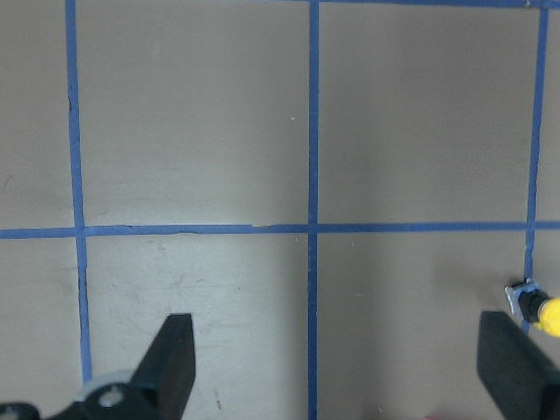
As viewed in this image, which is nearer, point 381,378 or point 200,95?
point 200,95

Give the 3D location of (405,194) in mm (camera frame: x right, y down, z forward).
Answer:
(132, -16, 494)

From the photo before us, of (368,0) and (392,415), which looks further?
(392,415)

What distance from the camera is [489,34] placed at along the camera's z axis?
477mm

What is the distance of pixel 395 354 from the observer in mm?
514

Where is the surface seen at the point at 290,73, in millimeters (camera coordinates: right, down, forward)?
(10, -138, 477)

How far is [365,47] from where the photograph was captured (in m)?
0.476

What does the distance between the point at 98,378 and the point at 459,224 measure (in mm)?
415

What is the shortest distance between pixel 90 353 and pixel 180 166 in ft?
0.717

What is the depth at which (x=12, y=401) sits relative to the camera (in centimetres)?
50.9

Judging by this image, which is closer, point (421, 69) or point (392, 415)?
point (421, 69)

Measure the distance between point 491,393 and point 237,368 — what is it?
41.1 centimetres

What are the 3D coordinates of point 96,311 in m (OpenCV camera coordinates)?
(-0.189, 0.105, 0.500)

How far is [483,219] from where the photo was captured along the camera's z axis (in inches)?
19.66

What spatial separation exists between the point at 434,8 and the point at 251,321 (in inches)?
14.77

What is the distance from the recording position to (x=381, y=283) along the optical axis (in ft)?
1.654

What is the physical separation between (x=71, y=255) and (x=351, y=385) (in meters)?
0.326

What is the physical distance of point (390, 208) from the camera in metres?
0.495

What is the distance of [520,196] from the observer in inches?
19.60

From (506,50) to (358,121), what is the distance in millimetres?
172

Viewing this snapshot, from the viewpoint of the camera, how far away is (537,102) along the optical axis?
48.7 centimetres
